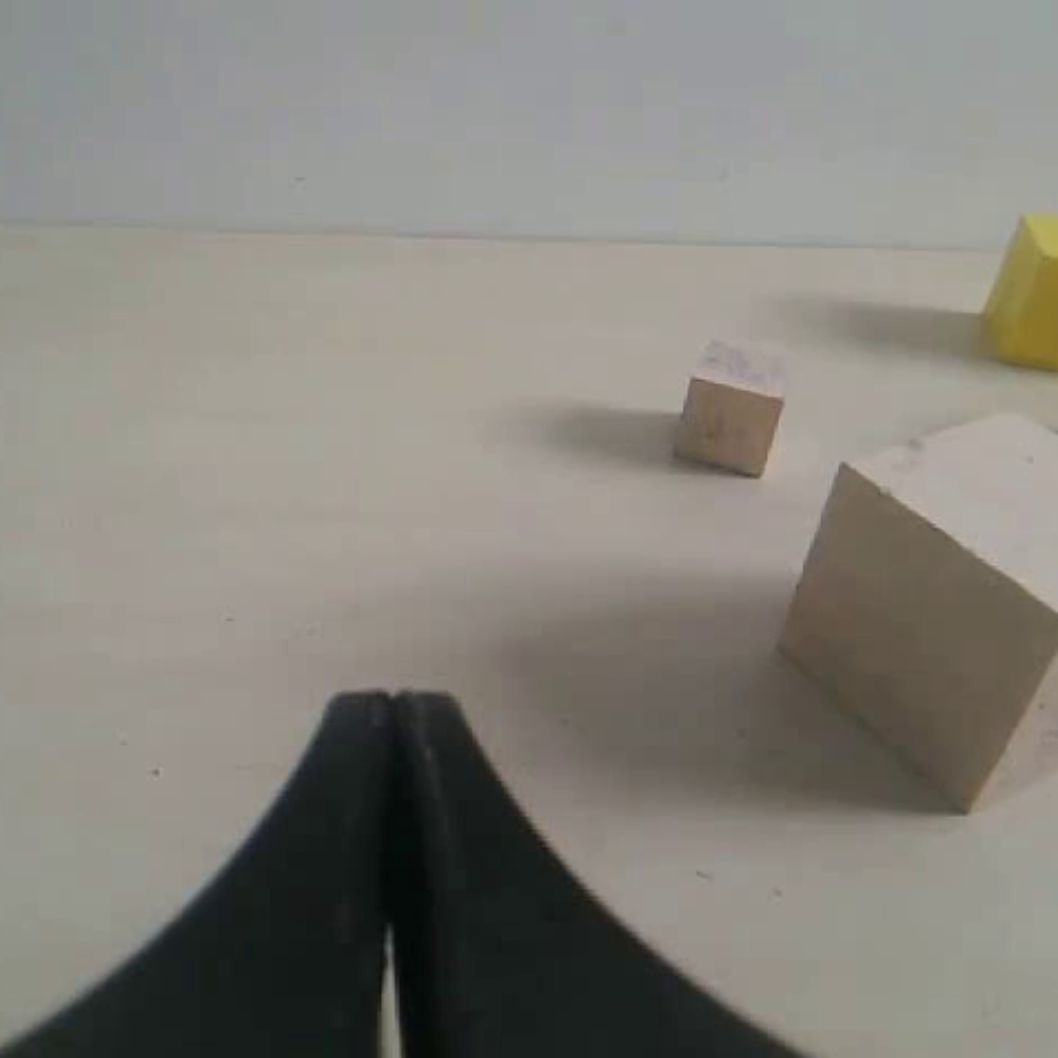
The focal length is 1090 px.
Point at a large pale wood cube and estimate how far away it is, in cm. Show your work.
Location: (954, 606)
Edges: (942, 431), (942, 792)
Span in the image = 792 - 431 = 361 px
True span ≈ 11.3 cm
Distance = focal length * true span / span in the image = 1090 * 11.3 / 361 = 34.1 cm
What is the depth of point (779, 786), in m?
0.337
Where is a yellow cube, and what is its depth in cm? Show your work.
Location: (1050, 296)
Edges: (1043, 214), (1043, 369)
Span in the image = 369 - 214 = 155 px
True span ≈ 8.2 cm
Distance = focal length * true span / span in the image = 1090 * 8.2 / 155 = 57.7 cm
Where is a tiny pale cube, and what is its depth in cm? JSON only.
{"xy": [728, 404], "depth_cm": 46.0}
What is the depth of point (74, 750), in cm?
33.6
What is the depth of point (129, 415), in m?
0.489
